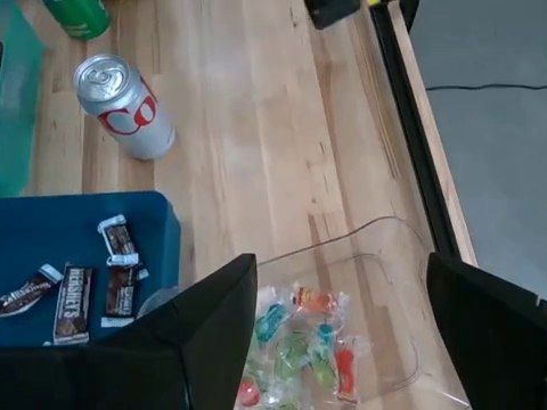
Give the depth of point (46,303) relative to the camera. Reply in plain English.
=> It's roughly 42.9 centimeters from the lens.
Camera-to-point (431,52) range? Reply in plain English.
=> I'd estimate 150.3 centimeters.
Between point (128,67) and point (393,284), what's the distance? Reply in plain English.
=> Approximately 35.7 centimeters.
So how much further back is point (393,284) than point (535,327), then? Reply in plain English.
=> Point (393,284) is 34.7 centimeters farther back.
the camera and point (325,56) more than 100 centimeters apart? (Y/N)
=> N
